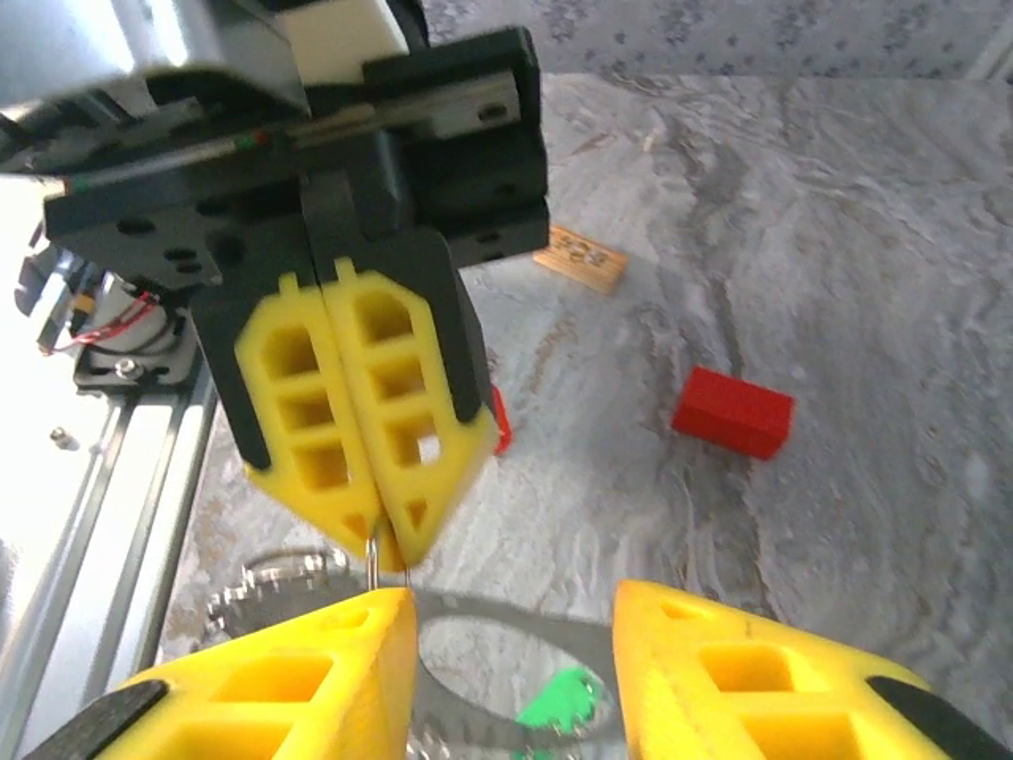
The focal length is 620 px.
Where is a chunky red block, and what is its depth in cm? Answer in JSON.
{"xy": [733, 412], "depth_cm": 34.5}
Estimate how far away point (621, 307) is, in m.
0.425
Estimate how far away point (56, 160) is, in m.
0.116
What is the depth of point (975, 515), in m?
0.347
